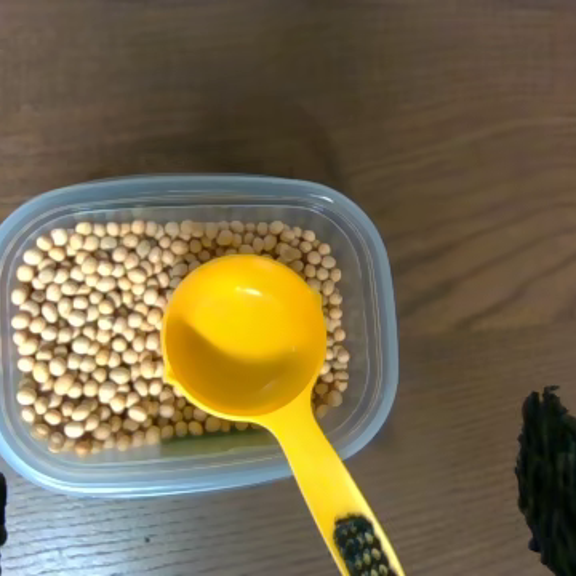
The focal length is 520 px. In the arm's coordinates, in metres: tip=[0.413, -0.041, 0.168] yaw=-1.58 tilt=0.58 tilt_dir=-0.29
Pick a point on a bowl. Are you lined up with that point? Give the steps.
Bowl: pixel (226, 461)
Spot straight below the gripper: (189, 405)
Offset right in the picture ≈ 0.013 m
Offset up in the picture ≈ -0.021 m
Picture right, in the arm's axes = (cos(yaw), sin(yaw)) = (cos(-1.58), sin(-1.58)) = (-0.009, -1.000)
Picture up, in the arm's axes = (-sin(yaw), cos(yaw)) = (1.000, -0.009)
Move = offset right × picture right + offset up × picture up = 0.013 × (-0.009, -1.000) + (-0.021) × (1.000, -0.009) = (-0.021, -0.013) m
New position = tip + move = (0.413, -0.041) + (-0.021, -0.013) = (0.392, -0.054) m
Length of the move = √((-0.021)² + (-0.013)²) = 0.025 m
Lined up (within 0.02 m)? 0.025 ≥ 0.02, so no
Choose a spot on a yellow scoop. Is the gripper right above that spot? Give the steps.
Yellow scoop: pixel (244, 319)
Spot straight below the gripper: (189, 405)
Offset right in the picture ≈ 0.021 m
Offset up in the picture ≈ 0.036 m
Picture right, in the arm's axes = (cos(yaw), sin(yaw)) = (cos(-1.58), sin(-1.58)) = (-0.009, -1.000)
Picture up, in the arm's axes = (-sin(yaw), cos(yaw)) = (1.000, -0.009)
Move = offset right × picture right + offset up × picture up = 0.021 × (-0.009, -1.000) + 0.036 × (1.000, -0.009) = (0.036, -0.021) m
New position = tip + move = (0.413, -0.041) + (0.036, -0.021) = (0.449, -0.062) m
Length of the move = √(0.036² + (-0.021)²) = 0.042 m
Lined up (within 0.02 m)? 0.042 ≥ 0.02, so no
